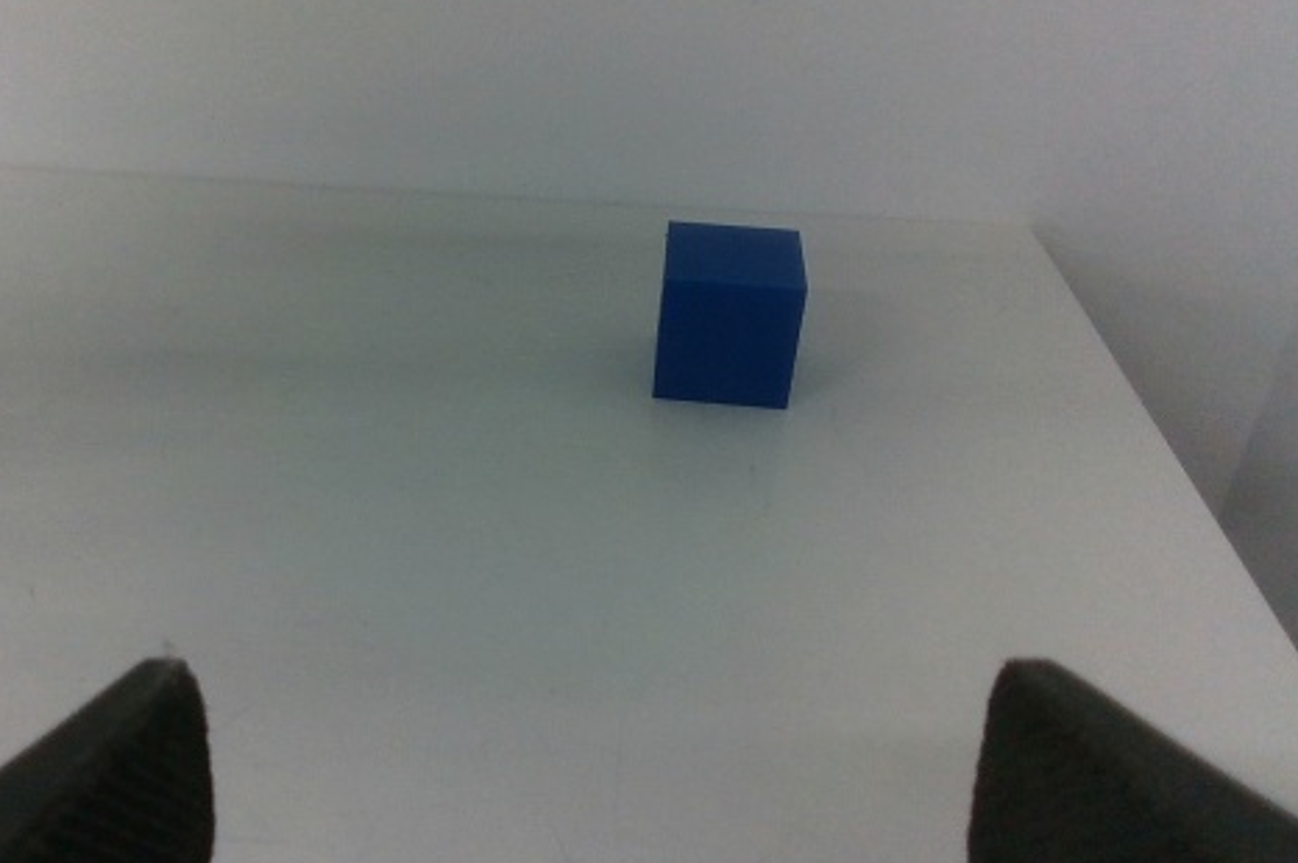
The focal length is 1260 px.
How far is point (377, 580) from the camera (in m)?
0.387
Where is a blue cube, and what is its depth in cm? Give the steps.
Location: (733, 268)
Opposite edges: (724, 401), (740, 226)
Size in the image = sqrt((740 - 724)^2 + (401 - 226)^2) = 176 px
Physical size: about 6.6 cm
Depth = focal length * physical size / size in the image = 1260 * 6.6 / 176 = 47.2 cm
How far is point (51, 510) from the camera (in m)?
0.406
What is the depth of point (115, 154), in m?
0.652
